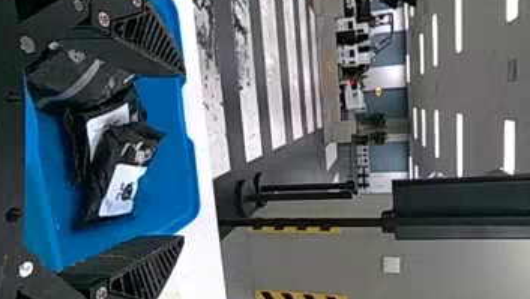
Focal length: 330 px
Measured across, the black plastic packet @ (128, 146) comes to 0.057 m.
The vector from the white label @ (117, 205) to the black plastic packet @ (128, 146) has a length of 0.075 m.
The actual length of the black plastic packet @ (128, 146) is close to 0.126 m.
